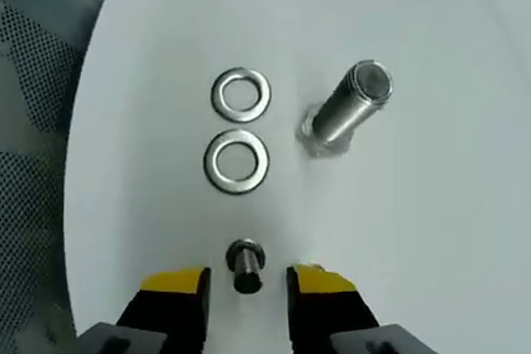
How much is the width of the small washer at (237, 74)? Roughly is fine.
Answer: 4 centimeters.
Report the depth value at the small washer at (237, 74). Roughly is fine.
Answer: 16 centimeters.
